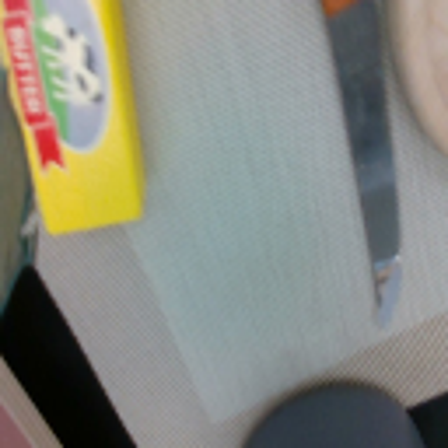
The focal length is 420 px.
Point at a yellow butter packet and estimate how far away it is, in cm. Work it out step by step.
Position in the image: (71, 96)
Edges: (23, 118), (130, 103)
Size in pixels = sqrt((130 - 23)^2 + (118 - 103)^2) = 108 px
Actual size ≈ 3.6 cm
Depth = focal length * actual size / size in pixels = 420 * 3.6 / 108 = 14.0 cm
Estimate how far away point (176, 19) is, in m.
0.147
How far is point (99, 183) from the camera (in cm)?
15.4
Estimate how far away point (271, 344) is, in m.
0.198
